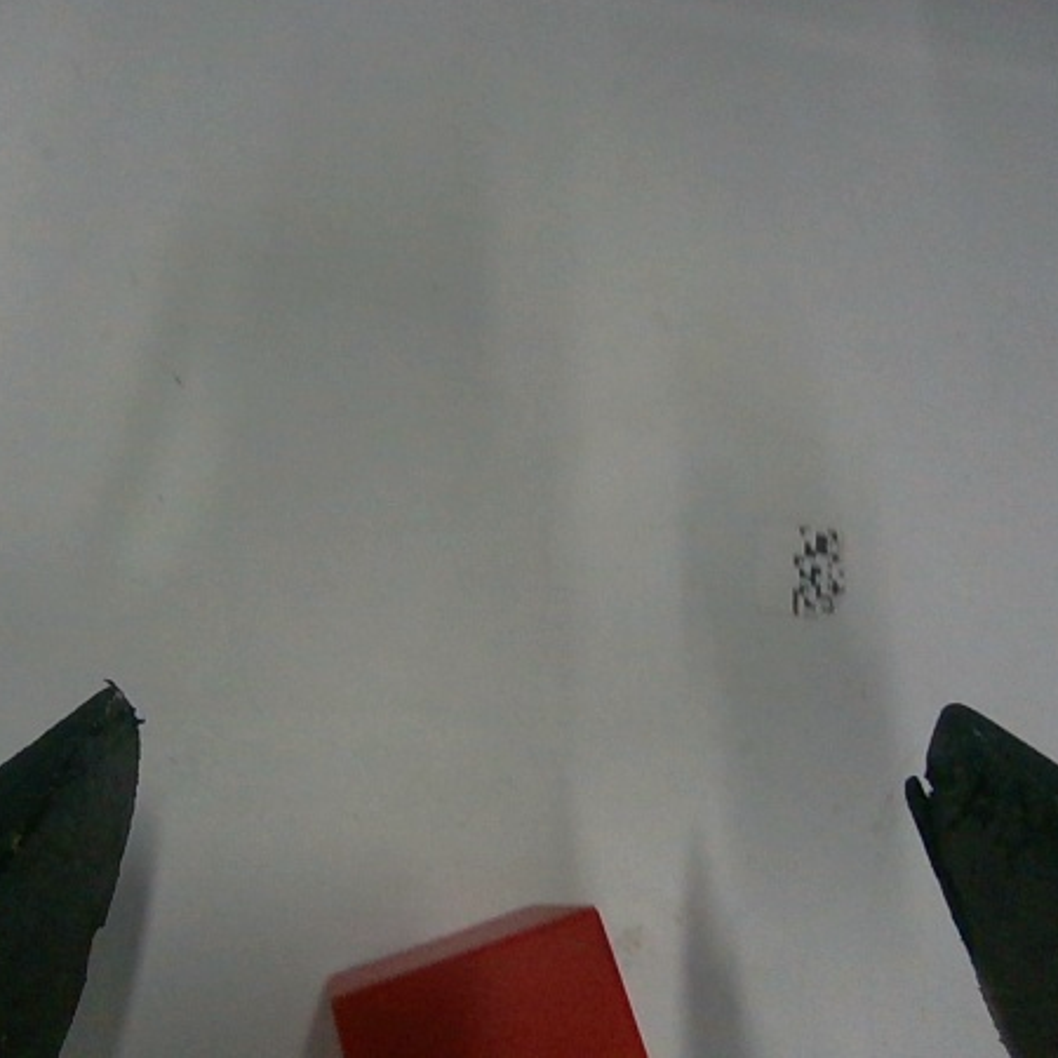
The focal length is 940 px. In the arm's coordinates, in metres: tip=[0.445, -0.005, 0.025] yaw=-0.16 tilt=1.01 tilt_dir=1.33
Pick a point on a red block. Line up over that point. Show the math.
Red block: at (490, 990)
Going straight down, the gripper lands at: (451, 814)
Gap right in the picture: about 0.002 m
Gap up in the picture: about -0.026 m
Picture right, in the arm's axes = (cos(yaw), sin(yaw)) = (cos(-0.16), sin(-0.16)) = (0.987, -0.159)
Picture up, in the arm's axes = (-sin(yaw), cos(yaw)) = (0.159, 0.987)
Move = gap right * picture right + gap up * picture up = 0.002 * (0.987, -0.159) + (-0.026) * (0.159, 0.987) = (-0.002, -0.026) m
New position = tip + move = (0.445, -0.005) + (-0.002, -0.026) = (0.443, -0.031) m
Length of the move = sqrt((-0.002)^2 + (-0.026)^2) = 0.026 m
Lined up already (within 0.02 m)? 0.026 >= 0.02, so no
